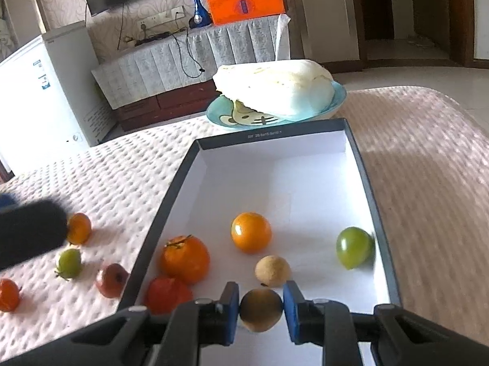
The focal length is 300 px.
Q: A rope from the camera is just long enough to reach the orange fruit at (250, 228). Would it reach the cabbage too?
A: No.
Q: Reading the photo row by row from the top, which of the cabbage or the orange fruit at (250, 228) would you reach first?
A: The cabbage.
